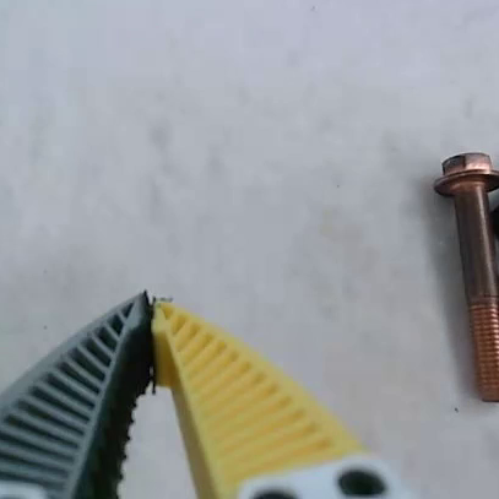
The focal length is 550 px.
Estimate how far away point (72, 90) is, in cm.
20.7
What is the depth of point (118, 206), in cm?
18.7
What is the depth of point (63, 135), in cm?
20.0
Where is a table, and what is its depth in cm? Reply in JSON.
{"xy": [101, 95], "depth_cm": 20.5}
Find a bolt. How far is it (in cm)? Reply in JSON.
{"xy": [478, 280], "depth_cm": 16.6}
